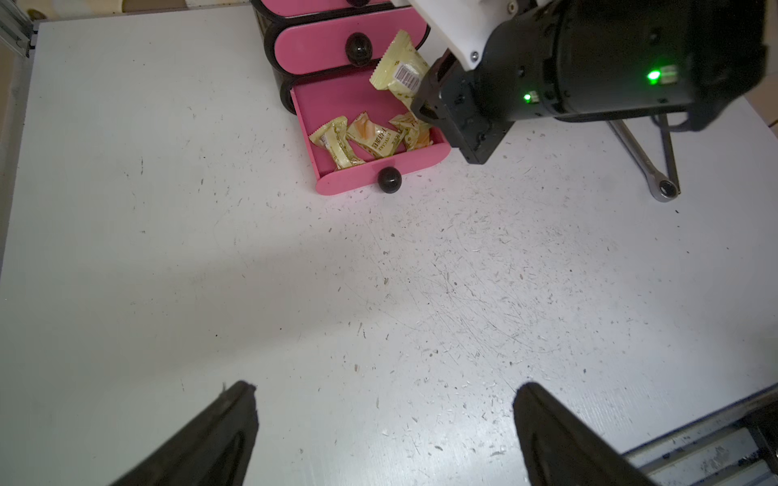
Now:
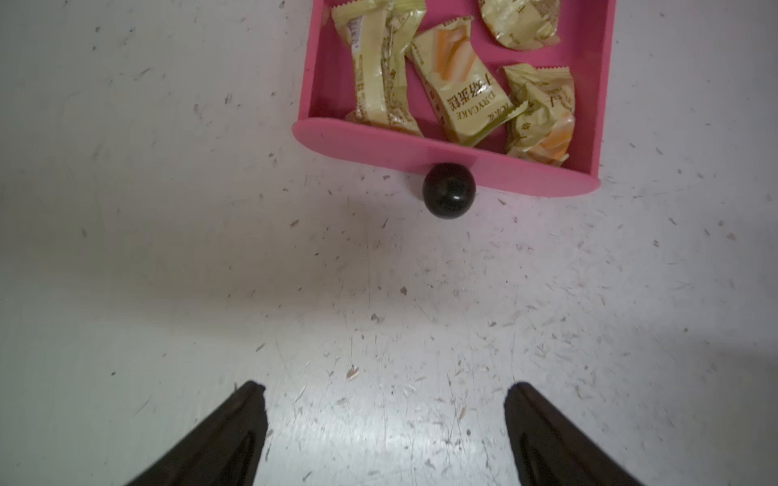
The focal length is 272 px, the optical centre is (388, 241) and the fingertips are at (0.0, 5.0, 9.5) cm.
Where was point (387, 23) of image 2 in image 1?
[335, 130]
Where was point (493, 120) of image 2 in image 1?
[395, 143]
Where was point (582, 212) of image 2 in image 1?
[460, 161]
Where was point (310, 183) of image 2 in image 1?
[329, 210]
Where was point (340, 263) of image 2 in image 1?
[358, 237]
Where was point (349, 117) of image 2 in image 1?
[336, 170]
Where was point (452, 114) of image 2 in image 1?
[376, 150]
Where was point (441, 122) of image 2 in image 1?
[373, 156]
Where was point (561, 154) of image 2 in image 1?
[429, 141]
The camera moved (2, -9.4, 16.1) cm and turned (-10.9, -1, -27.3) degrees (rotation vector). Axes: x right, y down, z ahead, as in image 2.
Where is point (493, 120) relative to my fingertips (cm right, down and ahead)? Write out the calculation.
Match in image 1: (395, 143)
Lens distortion: small, but non-square pixels can throw off triangulation
Depth ~ 16.5 cm
Right of the camera ~ 6.4 cm
Down from the camera ~ -6.9 cm
Offset = (right, down, depth) - fingertips = (6.4, -6.9, 16.5) - (0.0, 5.0, 9.5) = (6.4, -11.9, 7.0) cm
Between the fingers? no
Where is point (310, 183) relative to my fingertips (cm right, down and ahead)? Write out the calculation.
Match in image 1: (329, 210)
Lens distortion: small
Without the rotation = (329, 210) rotated by (10.9, 1, 27.3) degrees = (365, 134)
Parallax in x = 365 - 310 = 55 px
Pixels from centre = 365 - 388 = -23 px
Depth = (focal length * move right - pixels from centre * move ahead) / parallax = (272 * 2 - (-23) * 16.1) / 55 = (544 - (-370.3)) / 55 = 914.3 / 55 = 16.6 cm
Right of the camera ~ -4.7 cm
Down from the camera ~ -3.3 cm
Offset = (right, down, depth) - fingertips = (-4.7, -3.3, 16.6) - (0.0, 5.0, 9.5) = (-4.7, -8.3, 7.1) cm
Between the fingers? no
